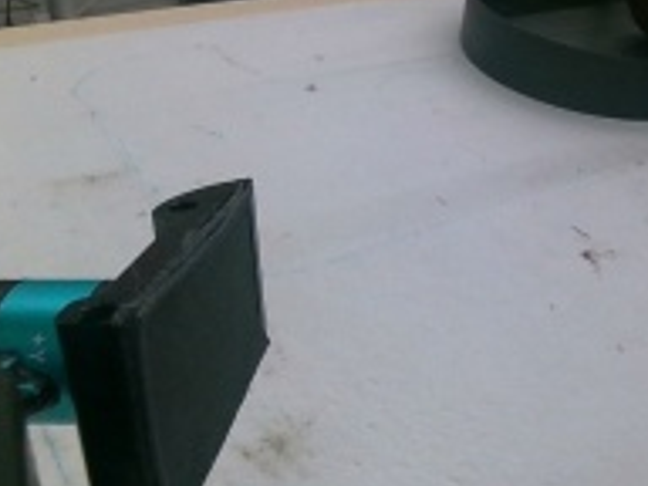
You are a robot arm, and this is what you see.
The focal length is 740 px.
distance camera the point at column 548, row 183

0.279 meters, roughly.

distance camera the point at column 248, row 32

0.389 meters, roughly.

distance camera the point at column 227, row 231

0.096 meters, roughly.

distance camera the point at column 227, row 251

0.096 meters, roughly.

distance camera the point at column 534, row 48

0.324 meters, roughly.

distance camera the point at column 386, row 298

0.227 meters, roughly.

